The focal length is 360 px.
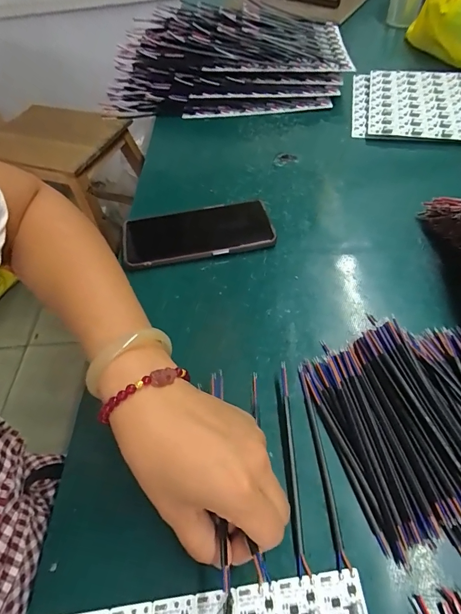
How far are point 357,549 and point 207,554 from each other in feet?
0.318

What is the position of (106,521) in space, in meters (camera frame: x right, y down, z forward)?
(-0.084, 0.147, 0.252)

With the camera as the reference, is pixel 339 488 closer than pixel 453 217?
Yes

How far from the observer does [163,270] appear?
15.13 inches

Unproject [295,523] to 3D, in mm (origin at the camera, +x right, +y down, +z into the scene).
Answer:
(45, 146, 239)

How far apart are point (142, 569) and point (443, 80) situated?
728mm

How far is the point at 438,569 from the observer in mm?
218

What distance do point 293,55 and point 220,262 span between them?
416 mm

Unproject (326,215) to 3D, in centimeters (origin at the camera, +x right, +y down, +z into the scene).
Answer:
(11.6, -11.0, 42.5)

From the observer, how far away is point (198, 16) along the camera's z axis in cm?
63.1

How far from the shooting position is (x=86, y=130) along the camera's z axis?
101.7 centimetres

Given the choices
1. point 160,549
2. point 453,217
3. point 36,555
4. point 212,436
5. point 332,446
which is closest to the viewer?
point 212,436

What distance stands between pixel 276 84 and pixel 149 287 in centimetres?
42.2

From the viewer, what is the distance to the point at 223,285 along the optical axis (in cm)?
36.9

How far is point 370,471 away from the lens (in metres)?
0.247

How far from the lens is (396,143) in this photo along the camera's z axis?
1.627ft

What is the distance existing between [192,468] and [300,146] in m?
0.462

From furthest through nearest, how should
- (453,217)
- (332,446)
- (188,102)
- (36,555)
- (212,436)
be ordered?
(188,102) → (453,217) → (36,555) → (332,446) → (212,436)

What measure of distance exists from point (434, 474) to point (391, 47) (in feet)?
2.807

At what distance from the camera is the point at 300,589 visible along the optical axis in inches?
8.60

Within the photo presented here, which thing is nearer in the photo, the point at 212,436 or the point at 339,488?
the point at 212,436

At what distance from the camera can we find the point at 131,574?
234 mm

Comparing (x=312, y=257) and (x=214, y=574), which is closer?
(x=214, y=574)
